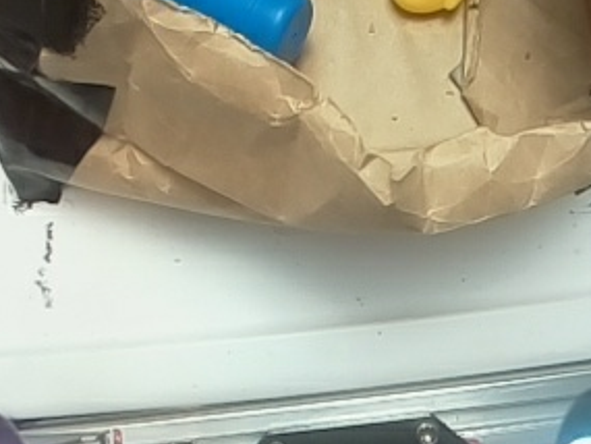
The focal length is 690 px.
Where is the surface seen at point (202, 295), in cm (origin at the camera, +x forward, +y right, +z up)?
(29.9, -4.1, -3.2)

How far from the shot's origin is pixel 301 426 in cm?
29.4

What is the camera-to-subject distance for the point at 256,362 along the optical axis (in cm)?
29.7

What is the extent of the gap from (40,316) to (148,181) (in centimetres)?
10.6

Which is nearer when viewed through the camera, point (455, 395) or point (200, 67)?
point (200, 67)

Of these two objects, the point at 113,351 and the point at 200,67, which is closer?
the point at 200,67

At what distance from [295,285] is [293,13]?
11.4 cm

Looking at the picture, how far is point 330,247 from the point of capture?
0.980ft

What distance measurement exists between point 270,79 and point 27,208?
0.164 m

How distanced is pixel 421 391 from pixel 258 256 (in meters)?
0.091

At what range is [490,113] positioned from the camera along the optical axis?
0.974ft

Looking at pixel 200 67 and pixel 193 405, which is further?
pixel 193 405

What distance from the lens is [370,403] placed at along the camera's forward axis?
0.966 feet

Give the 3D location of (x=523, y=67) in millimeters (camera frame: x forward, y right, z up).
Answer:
(297, 99, 67)

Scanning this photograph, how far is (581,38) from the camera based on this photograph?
0.296 meters

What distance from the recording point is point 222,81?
0.192m

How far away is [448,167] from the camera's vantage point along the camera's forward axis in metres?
0.199

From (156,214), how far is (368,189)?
135 millimetres

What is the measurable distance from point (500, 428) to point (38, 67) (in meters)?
0.231

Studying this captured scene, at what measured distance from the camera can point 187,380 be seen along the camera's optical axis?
0.297 meters

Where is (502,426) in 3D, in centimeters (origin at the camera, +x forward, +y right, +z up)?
(29.2, 8.8, -8.7)
